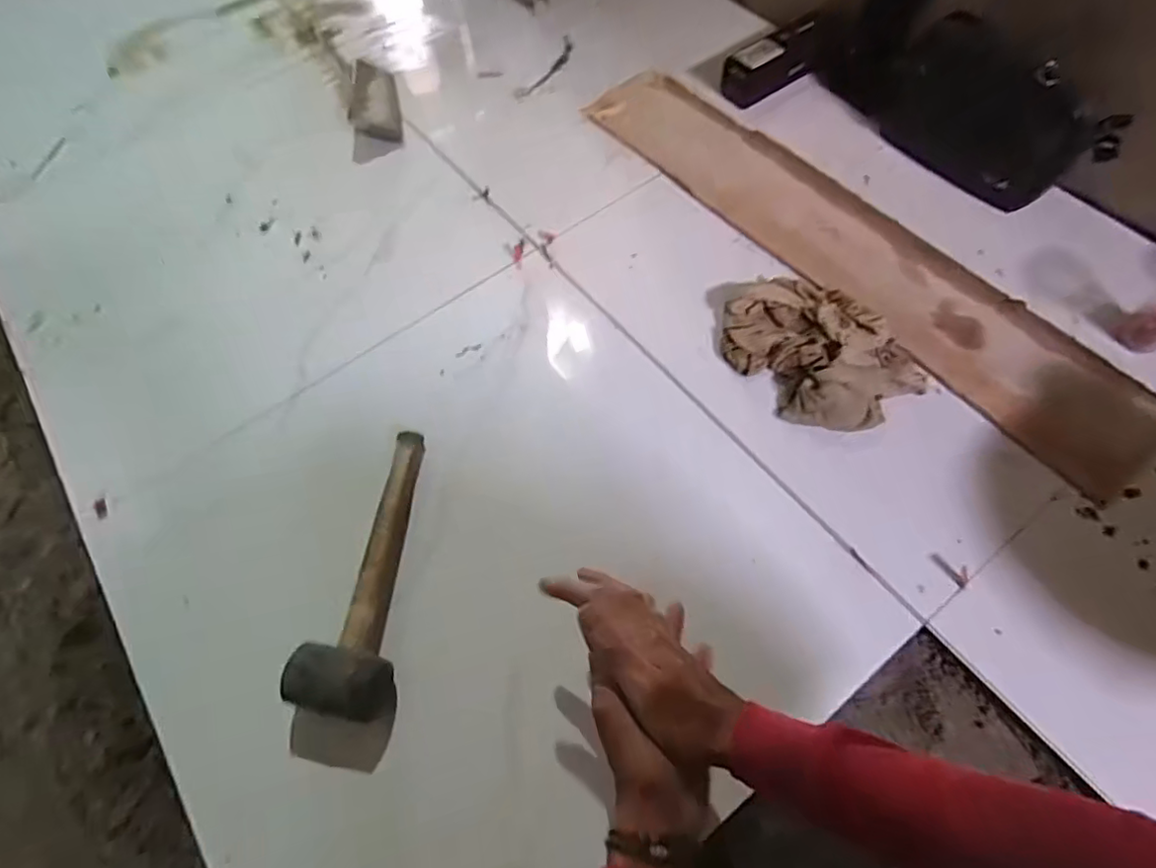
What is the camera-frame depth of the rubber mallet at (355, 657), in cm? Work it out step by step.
Edges: (422, 434), (290, 702)
Physical size parallel to the image plane ≈ 28.5 cm
Size in the image = √((422 - 290)² + (702 - 434)²) = 299 px
Focal length ≈ 600 px
Depth = focal length × physical size / size in the image = 600 × 28.5 / 299 = 57.2 cm
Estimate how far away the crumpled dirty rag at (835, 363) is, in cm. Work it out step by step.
Edges: (734, 284), (874, 428)
Physical size parallel to the image plane ≈ 21.9 cm
Size in the image = √((874 - 734)² + (428 - 284)²) = 201 px
Depth = focal length × physical size / size in the image = 600 × 21.9 / 201 = 65.4 cm
